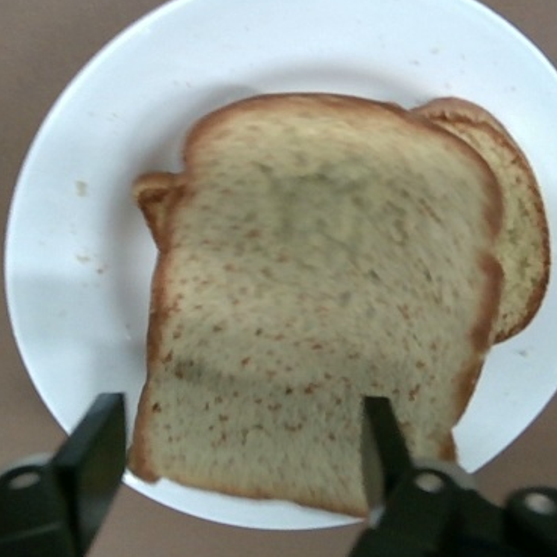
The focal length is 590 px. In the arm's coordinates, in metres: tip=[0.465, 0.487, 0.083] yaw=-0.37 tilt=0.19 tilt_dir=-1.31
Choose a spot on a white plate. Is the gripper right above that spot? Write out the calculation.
White plate: pixel (85, 226)
Going straight down, the gripper lands at: (243, 372)
Gap right in the image ≈ -0.053 m
Gap up in the image ≈ 0.042 m
Image right, in the arm's axes = (cos(yaw), sin(yaw)) = (cos(-0.37), sin(-0.37)) = (0.932, -0.362)
Image up, in the arm's axes = (-sin(yaw), cos(yaw)) = (0.362, 0.932)
Move = gap right · image right + gap up · image up = -0.053 · (0.932, -0.362) + 0.042 · (0.362, 0.932) = (-0.034, 0.058) m
New position = tip + move = (0.465, 0.487) + (-0.034, 0.058) = (0.431, 0.545) m
Length of the move = √((-0.034)² + 0.058²) = 0.067 m
Lined up (within 0.02 m)? 0.067 ≥ 0.02, so no
